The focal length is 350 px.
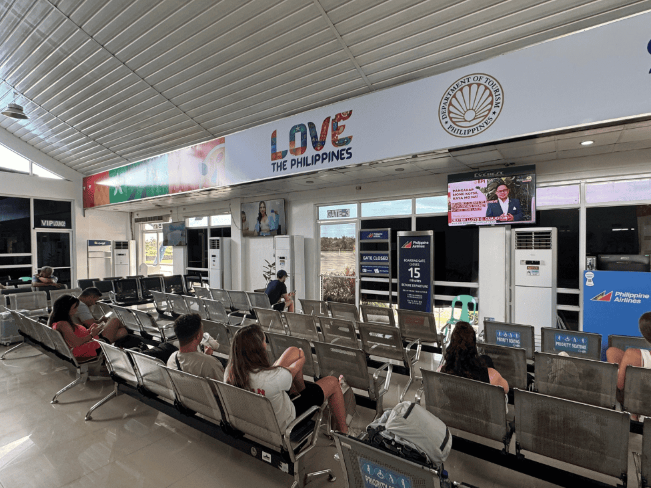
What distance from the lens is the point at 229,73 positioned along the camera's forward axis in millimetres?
6249

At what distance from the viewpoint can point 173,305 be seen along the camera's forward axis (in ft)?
22.7

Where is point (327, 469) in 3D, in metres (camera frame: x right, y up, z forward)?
(0.02, -1.60, 2.46)

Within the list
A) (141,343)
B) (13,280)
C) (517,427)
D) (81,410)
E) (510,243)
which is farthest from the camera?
(13,280)

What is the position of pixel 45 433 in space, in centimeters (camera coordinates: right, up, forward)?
(-245, -167, 316)

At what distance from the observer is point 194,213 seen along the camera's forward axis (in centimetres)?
1170

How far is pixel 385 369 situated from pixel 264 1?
195 inches

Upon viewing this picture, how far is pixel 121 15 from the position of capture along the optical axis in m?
5.77

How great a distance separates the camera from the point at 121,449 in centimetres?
287

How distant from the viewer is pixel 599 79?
3.42 m

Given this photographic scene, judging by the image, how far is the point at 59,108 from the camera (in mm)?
8956

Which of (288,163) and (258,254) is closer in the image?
(288,163)

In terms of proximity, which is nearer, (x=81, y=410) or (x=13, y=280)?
(x=81, y=410)

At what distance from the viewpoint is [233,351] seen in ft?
7.89

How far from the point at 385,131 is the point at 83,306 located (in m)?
4.86

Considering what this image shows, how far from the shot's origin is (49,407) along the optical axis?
3.69 meters

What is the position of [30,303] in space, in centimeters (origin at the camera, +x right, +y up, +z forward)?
(-565, -114, 700)

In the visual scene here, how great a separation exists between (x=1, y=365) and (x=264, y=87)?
5.76 m

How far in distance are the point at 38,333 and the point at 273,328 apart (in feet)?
9.67

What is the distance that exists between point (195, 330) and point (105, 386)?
2327 mm

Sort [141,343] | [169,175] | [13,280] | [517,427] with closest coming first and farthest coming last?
[517,427]
[141,343]
[169,175]
[13,280]

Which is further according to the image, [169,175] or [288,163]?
[169,175]

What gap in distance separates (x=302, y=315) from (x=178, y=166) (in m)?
5.83
